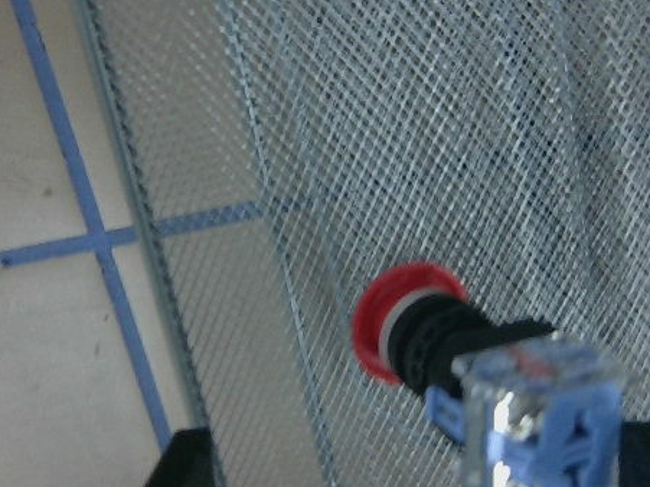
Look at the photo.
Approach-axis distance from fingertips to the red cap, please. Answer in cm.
12.5 cm
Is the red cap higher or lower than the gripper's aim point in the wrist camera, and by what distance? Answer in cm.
up 1.3 cm
